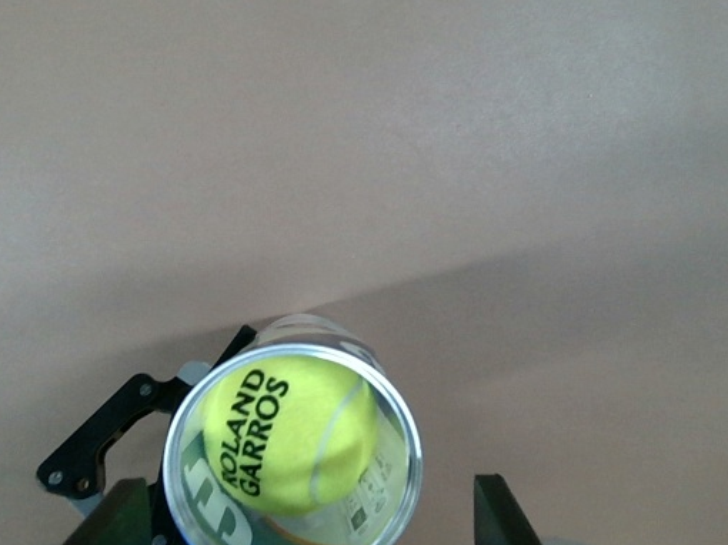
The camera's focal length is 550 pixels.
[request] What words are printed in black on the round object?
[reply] Roland Garros
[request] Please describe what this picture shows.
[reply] A clear container with a metallic rim, holding a yellow-green ball with black lettering, is seen from above near black gripper parts on a plain, brownish-grey surface.
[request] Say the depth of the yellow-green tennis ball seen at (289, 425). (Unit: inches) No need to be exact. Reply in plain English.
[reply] The distance from the camera to the yellow-green tennis ball seen at (289, 425) comes out to 7 inches.
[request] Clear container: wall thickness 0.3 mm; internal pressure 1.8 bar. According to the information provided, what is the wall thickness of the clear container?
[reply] 0.3 mm
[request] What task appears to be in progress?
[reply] A gripper appears to be grasping or positioning itself around a clear container.
